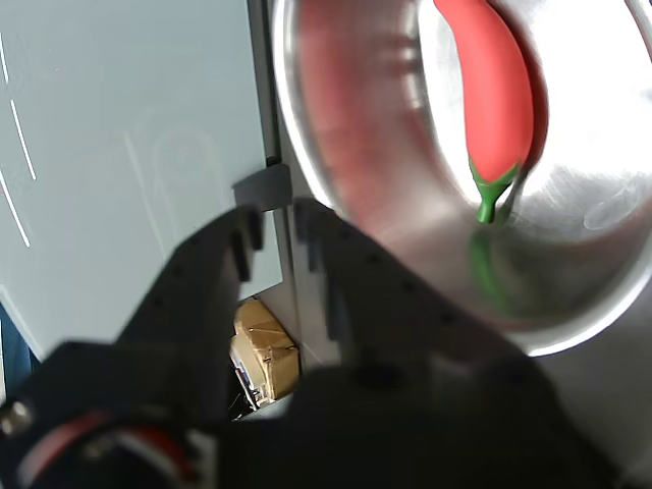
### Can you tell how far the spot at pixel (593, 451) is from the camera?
About 248 mm.

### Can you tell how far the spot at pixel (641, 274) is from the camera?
About 101 mm.

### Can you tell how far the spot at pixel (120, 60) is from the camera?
About 355 mm.

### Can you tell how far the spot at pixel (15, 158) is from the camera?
About 338 mm.

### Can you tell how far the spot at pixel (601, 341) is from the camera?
About 228 mm.

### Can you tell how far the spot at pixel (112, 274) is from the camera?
About 461 mm.

